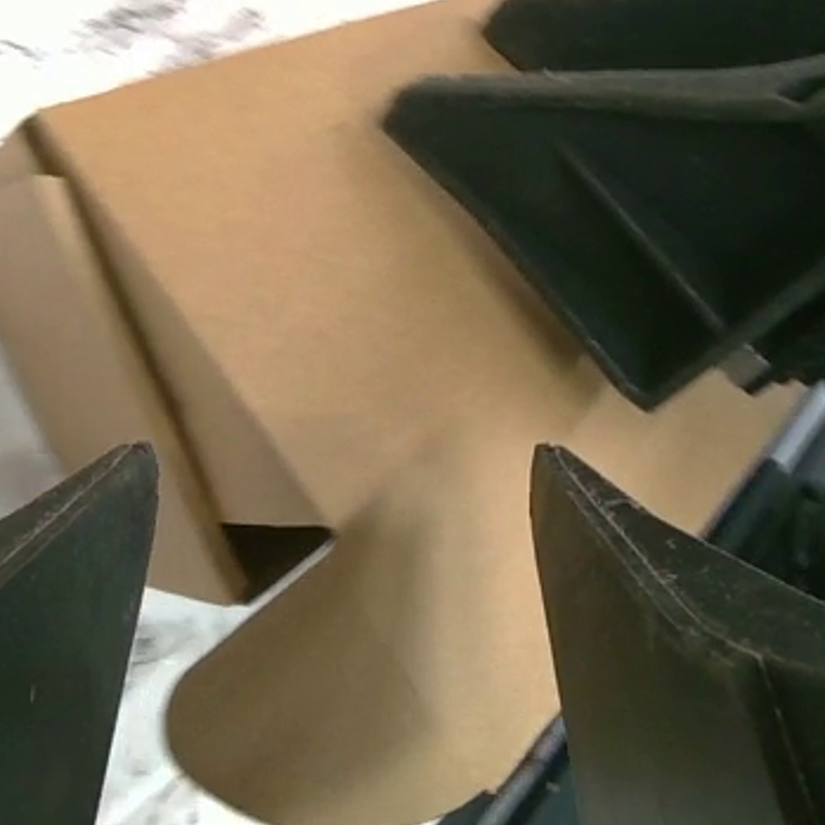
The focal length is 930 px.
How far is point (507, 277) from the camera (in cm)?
19.5
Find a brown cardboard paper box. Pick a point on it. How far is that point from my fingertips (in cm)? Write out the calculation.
Where the fingertips would meet: at (340, 468), depth ≈ 14.9 cm
Brown cardboard paper box: at (213, 263), depth ≈ 16.0 cm
Ahead = object depth - fingertip depth = 16.0 - 14.9 = 1.1 cm
Right of the fingertips ≈ -2.2 cm
Down from the fingertips ≈ -3.4 cm
Distance = √(ahead² + right² + down²) = √(1.1² + (-2.2)² + (-3.4)²) = 4.2 cm
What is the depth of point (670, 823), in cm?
8.0
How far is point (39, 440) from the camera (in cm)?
20.9
